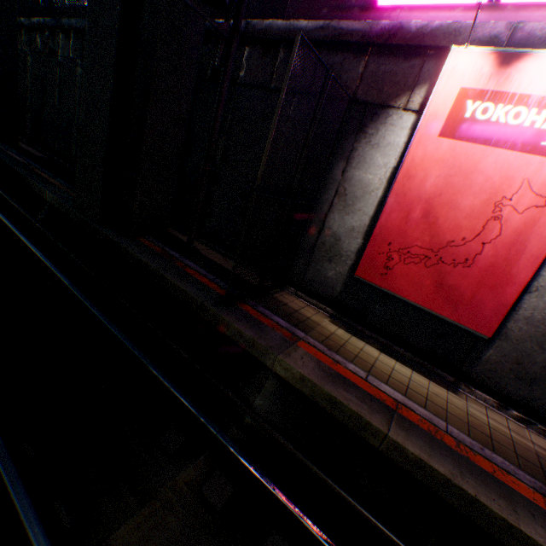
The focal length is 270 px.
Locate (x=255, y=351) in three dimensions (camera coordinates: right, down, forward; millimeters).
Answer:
(-328, 1463, 5117)

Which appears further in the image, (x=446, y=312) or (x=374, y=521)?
(x=446, y=312)

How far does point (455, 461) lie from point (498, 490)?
0.53 m

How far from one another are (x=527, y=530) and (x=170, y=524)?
4211mm

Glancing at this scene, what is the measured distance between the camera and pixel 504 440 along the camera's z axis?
15.0 ft

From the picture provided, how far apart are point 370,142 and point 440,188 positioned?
78.8 inches

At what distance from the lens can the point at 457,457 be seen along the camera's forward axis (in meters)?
3.91

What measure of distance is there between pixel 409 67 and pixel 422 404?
21.4 feet

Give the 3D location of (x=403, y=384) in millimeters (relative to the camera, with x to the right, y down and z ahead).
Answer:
(2467, 2111, 5176)

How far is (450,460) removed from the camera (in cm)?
383

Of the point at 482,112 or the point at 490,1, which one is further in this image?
the point at 490,1

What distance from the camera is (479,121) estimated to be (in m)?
4.57

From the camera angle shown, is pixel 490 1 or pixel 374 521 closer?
pixel 374 521

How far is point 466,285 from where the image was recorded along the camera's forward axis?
494 cm

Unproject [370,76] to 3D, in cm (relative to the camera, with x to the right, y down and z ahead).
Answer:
(213, -429, 596)

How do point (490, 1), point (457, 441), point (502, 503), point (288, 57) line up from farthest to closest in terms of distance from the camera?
point (288, 57) > point (490, 1) > point (457, 441) > point (502, 503)

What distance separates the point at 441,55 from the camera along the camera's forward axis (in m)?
5.24

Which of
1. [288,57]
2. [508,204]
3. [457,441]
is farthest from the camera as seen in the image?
[288,57]

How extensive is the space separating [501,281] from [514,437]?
107 inches

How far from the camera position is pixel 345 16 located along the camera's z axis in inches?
253

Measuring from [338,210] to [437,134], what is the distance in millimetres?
2473

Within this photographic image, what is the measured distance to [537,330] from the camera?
4988mm

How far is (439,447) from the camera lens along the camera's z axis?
399 cm
